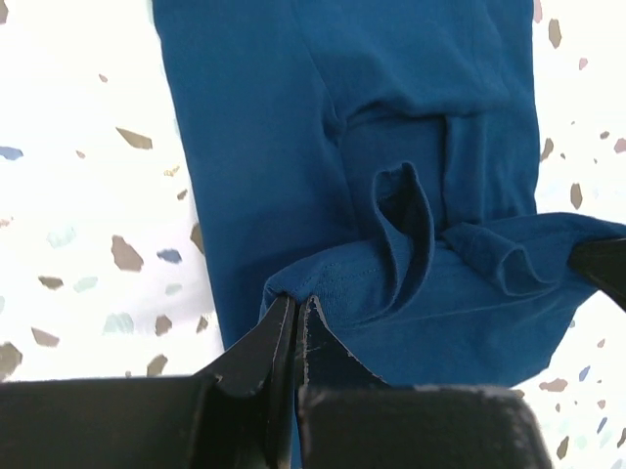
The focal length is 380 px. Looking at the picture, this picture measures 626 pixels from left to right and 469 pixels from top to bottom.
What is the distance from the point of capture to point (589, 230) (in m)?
0.197

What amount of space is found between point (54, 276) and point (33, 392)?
7.23 inches

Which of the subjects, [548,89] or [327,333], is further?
[548,89]

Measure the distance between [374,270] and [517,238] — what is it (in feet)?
0.288

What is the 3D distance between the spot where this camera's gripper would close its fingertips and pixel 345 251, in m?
0.032

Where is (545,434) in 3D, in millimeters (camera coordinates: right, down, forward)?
(184, 160, 307)

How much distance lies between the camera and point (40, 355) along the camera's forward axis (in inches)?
7.30

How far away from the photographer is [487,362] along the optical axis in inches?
9.26

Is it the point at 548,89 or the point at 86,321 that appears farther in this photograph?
the point at 548,89

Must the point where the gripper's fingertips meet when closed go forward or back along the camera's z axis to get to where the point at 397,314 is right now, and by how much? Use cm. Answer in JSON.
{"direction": "forward", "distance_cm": 2.0}

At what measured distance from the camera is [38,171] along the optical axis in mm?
177

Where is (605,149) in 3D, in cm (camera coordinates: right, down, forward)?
(22.4, -6.8, 29.4)

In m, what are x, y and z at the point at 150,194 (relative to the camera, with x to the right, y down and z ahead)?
(-0.086, -0.022, 0.193)

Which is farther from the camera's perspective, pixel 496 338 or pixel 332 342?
pixel 496 338

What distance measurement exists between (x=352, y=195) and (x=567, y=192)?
0.595ft

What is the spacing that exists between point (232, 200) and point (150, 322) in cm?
7.8

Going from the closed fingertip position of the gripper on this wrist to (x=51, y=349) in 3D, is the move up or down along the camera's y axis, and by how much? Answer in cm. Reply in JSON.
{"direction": "down", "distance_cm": 3.1}

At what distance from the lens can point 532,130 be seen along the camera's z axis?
255 mm

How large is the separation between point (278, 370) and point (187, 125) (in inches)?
5.98

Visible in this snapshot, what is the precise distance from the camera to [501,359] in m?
0.237

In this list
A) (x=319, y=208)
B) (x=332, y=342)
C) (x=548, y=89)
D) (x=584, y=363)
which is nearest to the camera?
(x=332, y=342)

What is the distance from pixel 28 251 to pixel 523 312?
261 millimetres

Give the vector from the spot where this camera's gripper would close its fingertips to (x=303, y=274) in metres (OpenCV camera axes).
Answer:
(0.002, -0.010, 0.001)

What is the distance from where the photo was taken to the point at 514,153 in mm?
253

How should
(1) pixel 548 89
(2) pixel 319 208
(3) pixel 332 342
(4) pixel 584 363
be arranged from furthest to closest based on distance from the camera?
(4) pixel 584 363
(1) pixel 548 89
(2) pixel 319 208
(3) pixel 332 342

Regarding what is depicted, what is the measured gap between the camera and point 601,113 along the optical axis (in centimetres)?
28.8

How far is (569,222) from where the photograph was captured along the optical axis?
0.200 m
